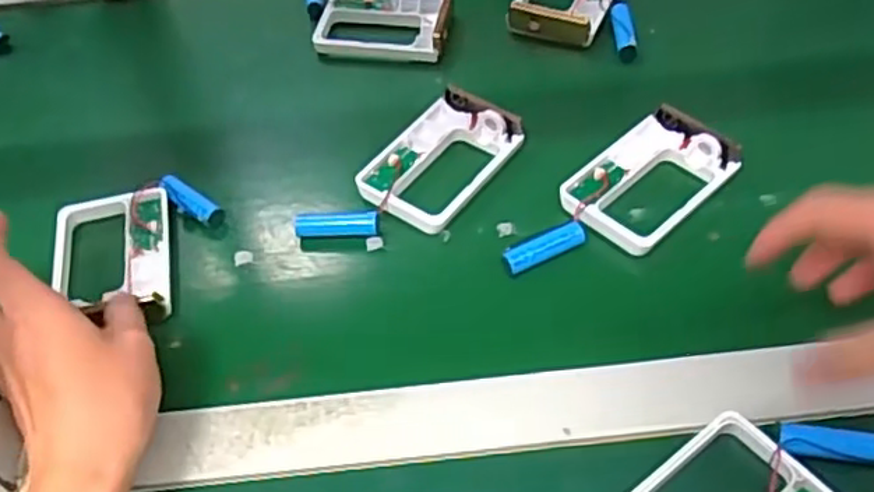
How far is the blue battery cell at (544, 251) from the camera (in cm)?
47.1
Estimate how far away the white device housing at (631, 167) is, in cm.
49.8
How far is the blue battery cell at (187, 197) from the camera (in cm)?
52.1
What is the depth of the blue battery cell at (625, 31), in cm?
59.9
